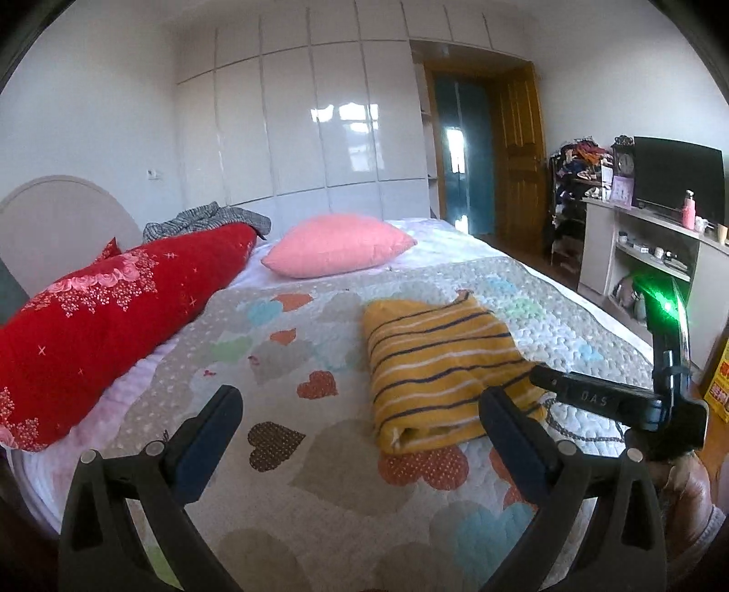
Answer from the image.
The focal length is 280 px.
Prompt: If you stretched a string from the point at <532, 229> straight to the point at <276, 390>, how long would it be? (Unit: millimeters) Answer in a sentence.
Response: The point at <532, 229> and the point at <276, 390> sit about 2911 mm from each other.

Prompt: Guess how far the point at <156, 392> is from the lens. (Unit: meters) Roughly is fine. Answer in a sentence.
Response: In this image, the depth of the point at <156, 392> is roughly 0.37 m.

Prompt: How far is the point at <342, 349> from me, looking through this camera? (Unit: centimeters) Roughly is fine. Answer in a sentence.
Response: Measured from the camera, the point at <342, 349> is 46 cm away.

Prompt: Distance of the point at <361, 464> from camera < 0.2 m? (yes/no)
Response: No.

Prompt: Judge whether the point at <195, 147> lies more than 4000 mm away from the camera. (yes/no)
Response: No.

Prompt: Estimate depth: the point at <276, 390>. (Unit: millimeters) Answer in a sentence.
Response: The distance from the camera to the point at <276, 390> is 382 mm.

